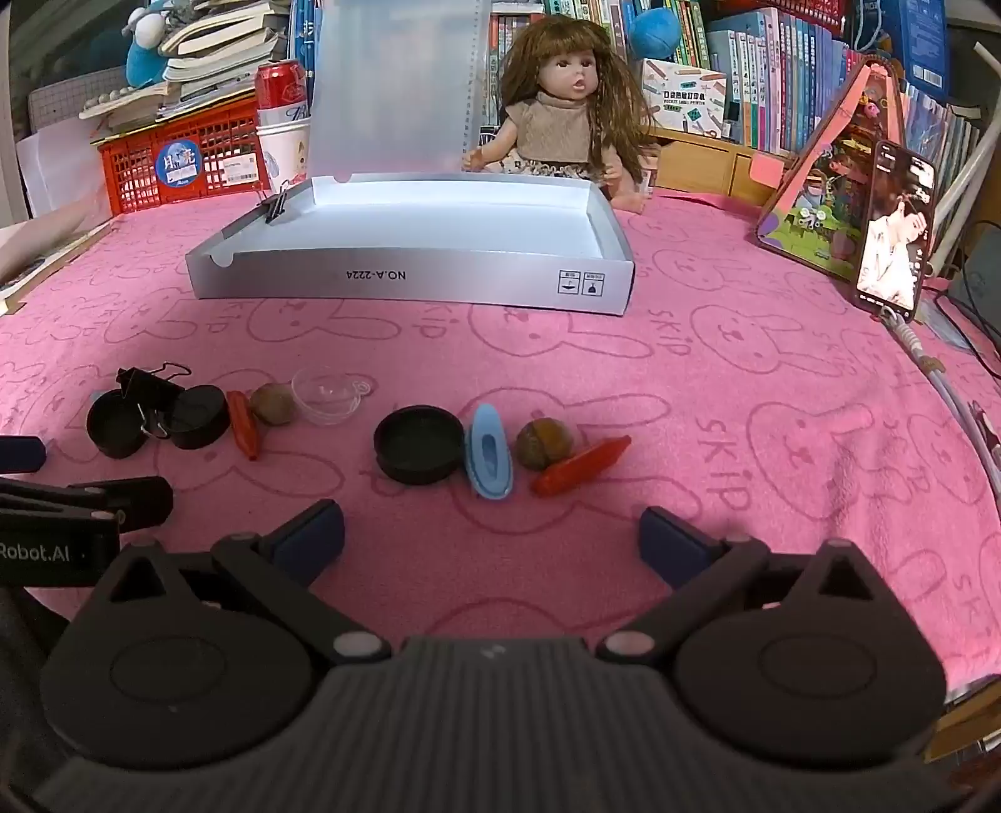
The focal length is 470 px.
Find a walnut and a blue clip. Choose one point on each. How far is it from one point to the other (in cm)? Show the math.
Walnut: pixel (543, 444), depth: about 17.2 cm
Blue clip: pixel (489, 460), depth: about 17.1 cm
Difference in the image plane: about 2.1 cm
Depth difference = 17.2 - 17.1 = 0.1 cm
Total distance = sqrt(difference in the image plane^2 + depth difference^2) = sqrt(2.1^2 + 0.1^2) = 2.1 cm
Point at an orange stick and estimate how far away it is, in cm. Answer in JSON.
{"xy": [582, 474], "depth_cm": 16.9}
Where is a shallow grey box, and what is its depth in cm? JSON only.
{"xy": [406, 279], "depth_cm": 26.8}
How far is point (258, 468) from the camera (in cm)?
17.2
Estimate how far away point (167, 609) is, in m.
0.055
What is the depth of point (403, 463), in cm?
16.8
